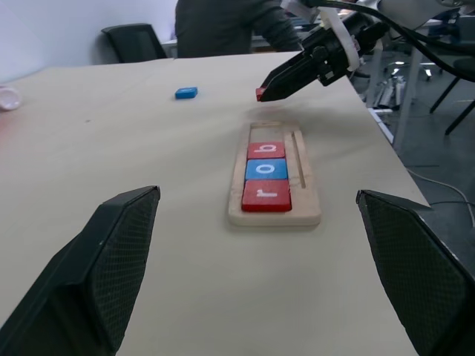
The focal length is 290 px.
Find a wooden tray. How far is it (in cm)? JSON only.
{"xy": [308, 194], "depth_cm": 20.0}
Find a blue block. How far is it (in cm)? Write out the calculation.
Pixel: (186, 92)
Endpoints: (174, 94), (198, 92)
Span in pixels = sqrt((198 - 174)^2 + (94 - 92)^2) = 24 px
Actual span ≈ 3.6 cm
Distance = focal length * actual span / span in pixels = 290 * 3.6 / 24 = 43.5 cm
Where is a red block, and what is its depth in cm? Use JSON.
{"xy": [260, 93], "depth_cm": 34.7}
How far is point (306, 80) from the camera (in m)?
0.318
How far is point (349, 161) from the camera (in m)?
0.247
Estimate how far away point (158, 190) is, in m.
0.103
